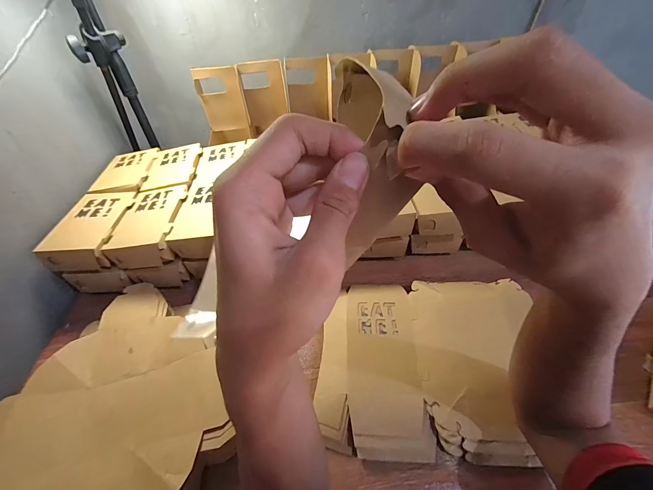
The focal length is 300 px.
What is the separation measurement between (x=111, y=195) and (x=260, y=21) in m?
0.493

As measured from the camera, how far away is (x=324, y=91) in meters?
0.684

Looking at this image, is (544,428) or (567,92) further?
(544,428)

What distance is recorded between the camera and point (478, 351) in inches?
14.40

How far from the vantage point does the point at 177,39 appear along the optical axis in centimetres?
67.5

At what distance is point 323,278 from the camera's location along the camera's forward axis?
0.400 ft

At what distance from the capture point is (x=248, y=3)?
2.117 feet

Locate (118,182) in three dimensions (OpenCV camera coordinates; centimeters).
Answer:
(-38.2, -11.5, 55.1)

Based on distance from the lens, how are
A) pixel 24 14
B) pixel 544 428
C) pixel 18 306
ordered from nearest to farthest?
pixel 544 428 → pixel 18 306 → pixel 24 14

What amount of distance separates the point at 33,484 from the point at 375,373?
377 millimetres

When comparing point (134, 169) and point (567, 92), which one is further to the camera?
point (134, 169)

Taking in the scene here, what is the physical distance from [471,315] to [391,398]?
0.150 meters

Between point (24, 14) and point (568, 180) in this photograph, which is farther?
point (24, 14)

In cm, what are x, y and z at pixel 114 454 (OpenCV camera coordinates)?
(-22.9, 22.6, 32.5)

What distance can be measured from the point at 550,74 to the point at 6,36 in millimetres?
711

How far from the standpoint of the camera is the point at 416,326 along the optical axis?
41.2 cm

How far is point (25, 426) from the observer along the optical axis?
0.343 metres

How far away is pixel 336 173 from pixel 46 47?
0.676 metres

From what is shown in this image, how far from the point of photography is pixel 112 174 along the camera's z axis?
1.907 feet

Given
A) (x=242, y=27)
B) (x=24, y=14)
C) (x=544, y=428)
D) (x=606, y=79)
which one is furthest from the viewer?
(x=242, y=27)

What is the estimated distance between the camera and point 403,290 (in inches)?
17.89

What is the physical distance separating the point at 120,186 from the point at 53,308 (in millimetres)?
224

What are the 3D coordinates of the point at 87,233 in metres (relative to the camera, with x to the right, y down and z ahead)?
(-0.360, -0.017, 0.451)
